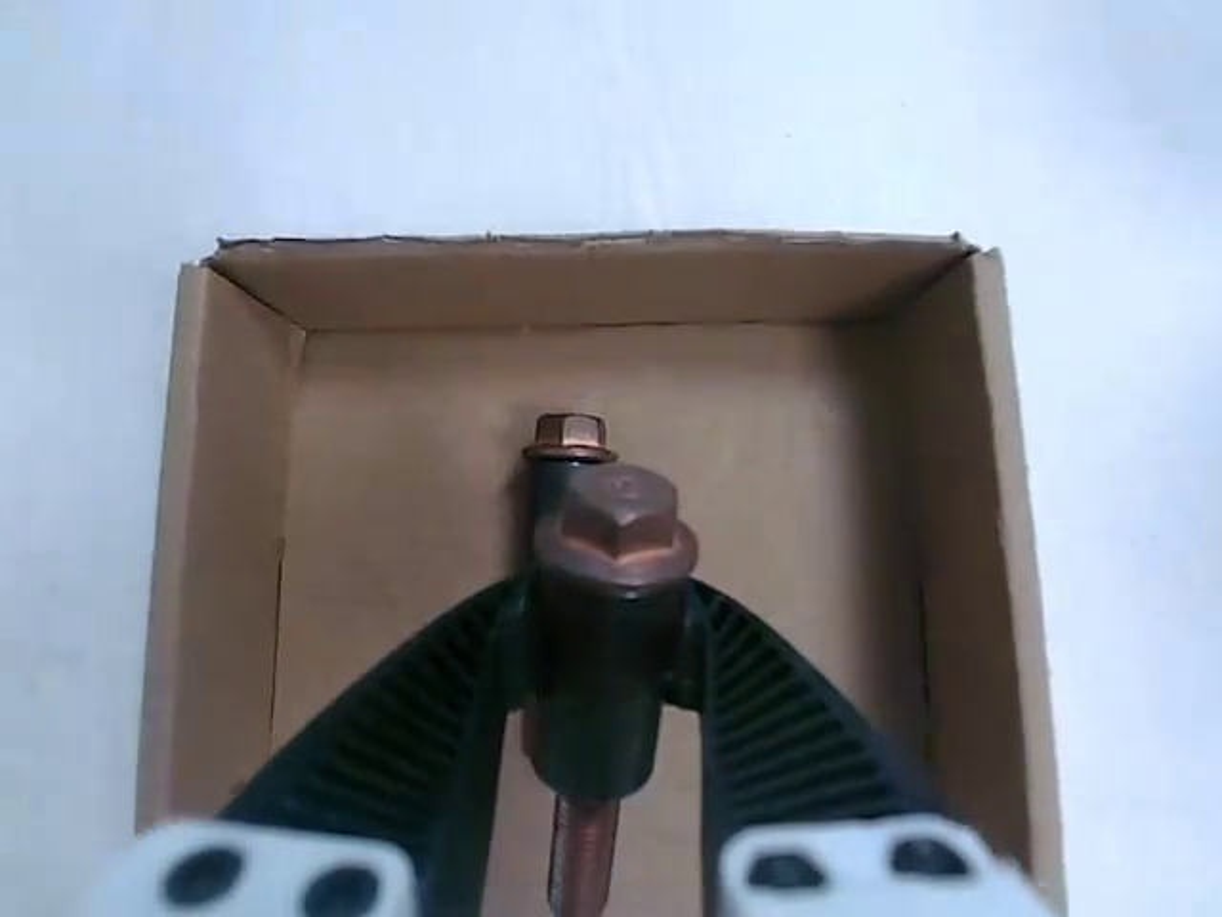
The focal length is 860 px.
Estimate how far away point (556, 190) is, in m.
0.223
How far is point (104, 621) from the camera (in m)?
0.208
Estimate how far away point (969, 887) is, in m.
0.074
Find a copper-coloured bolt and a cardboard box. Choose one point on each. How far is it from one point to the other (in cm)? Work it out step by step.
Copper-coloured bolt: at (575, 438), depth ~ 19.3 cm
Cardboard box: at (816, 383), depth ~ 21.0 cm
Difference across the image ~ 5.9 cm
Depth difference = 21.0 - 19.3 = 1.7 cm
Straight-line distance = sqrt(difference across the image**2 + depth difference**2) = sqrt(5.9**2 + 1.7**2) = 6.1 cm
